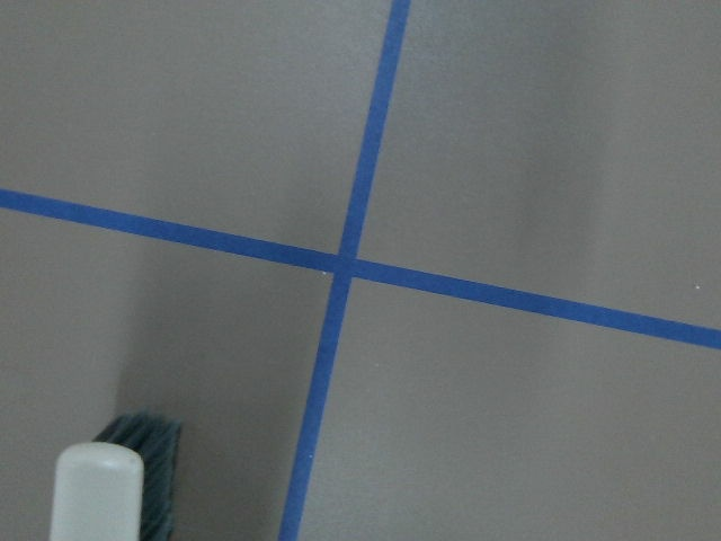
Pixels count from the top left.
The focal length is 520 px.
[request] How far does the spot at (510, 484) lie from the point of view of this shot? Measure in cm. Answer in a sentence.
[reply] From the viewpoint of this photo, the spot at (510, 484) is 27.6 cm away.
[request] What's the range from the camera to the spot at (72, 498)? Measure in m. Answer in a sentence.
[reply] The spot at (72, 498) lies at roughly 0.223 m from the camera.
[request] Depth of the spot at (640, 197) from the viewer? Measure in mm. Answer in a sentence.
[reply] The spot at (640, 197) appears at a camera distance of 277 mm.
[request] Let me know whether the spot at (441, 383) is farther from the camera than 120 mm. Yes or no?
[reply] Yes.
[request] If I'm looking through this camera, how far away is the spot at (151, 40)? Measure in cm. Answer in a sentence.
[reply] The spot at (151, 40) is at a depth of 28.1 cm.
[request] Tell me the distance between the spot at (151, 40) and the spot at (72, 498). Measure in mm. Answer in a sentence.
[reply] The real-world distance between the spot at (151, 40) and the spot at (72, 498) is approximately 230 mm.
